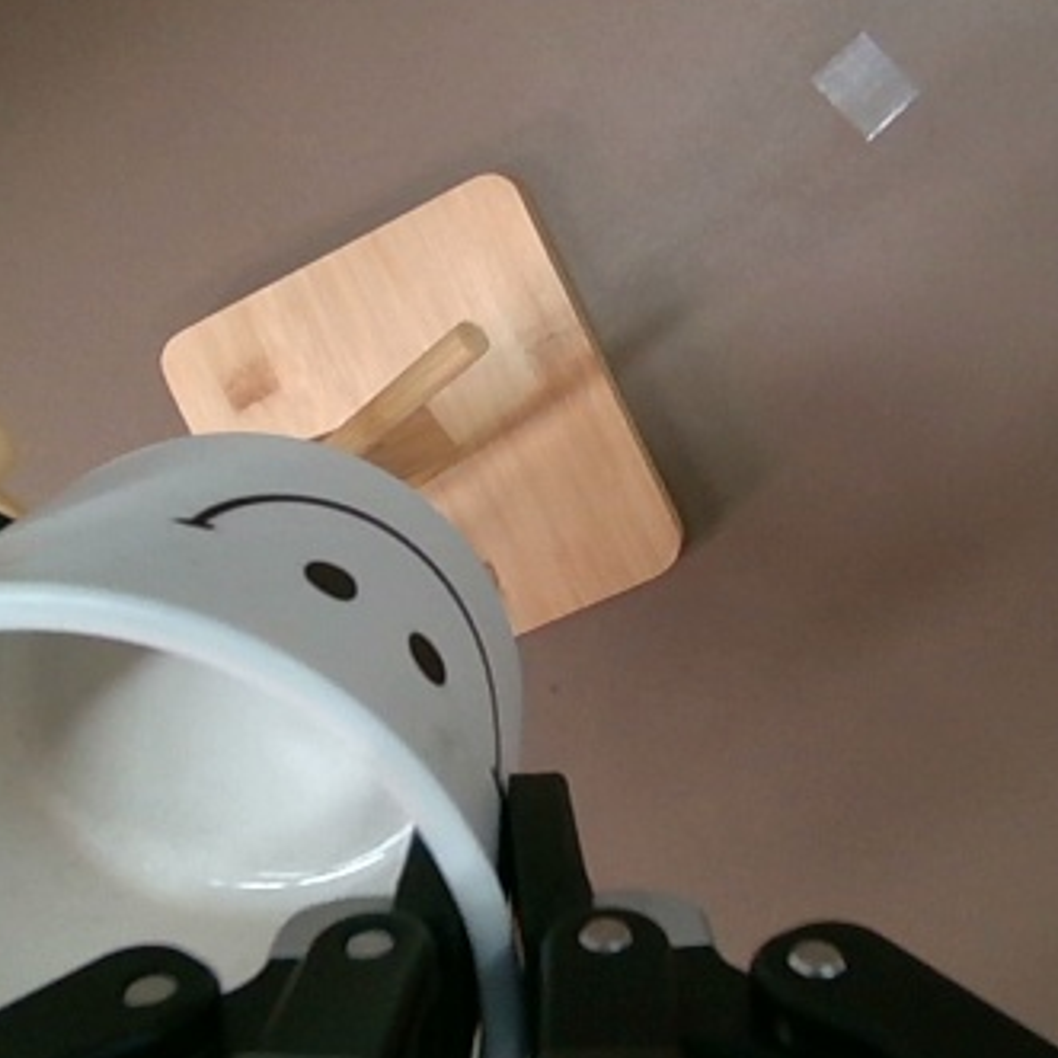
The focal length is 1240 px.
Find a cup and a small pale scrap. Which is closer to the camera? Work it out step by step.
Cup: at (180, 707), depth ≈ 20.9 cm
Small pale scrap: at (871, 91), depth ≈ 42.9 cm
Comparison: 20.9 < 42.9
Closer: cup
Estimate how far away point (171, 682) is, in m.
0.21
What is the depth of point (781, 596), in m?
0.46
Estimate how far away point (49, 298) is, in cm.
49.7
